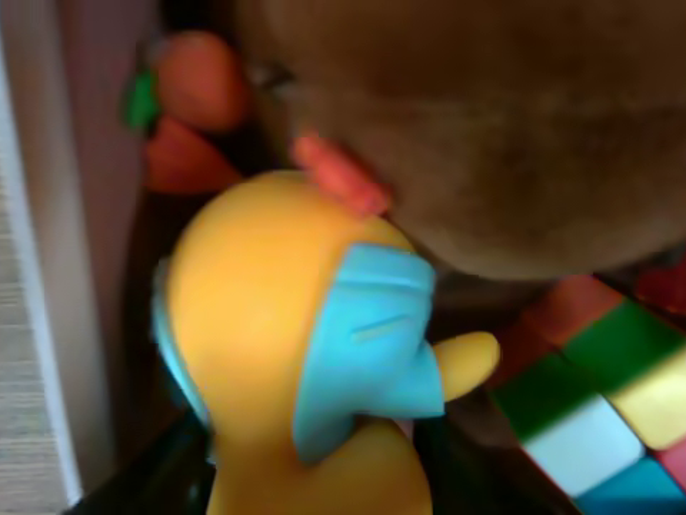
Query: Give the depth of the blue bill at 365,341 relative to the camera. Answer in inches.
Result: 3.0
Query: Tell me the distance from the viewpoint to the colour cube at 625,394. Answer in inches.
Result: 4.7
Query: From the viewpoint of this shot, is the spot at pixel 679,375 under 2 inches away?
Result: No.
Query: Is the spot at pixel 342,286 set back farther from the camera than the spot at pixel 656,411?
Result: No.
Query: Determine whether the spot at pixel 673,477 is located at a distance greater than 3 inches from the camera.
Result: Yes.
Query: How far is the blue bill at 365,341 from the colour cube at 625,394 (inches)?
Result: 3.3
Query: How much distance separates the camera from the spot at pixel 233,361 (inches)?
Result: 2.9
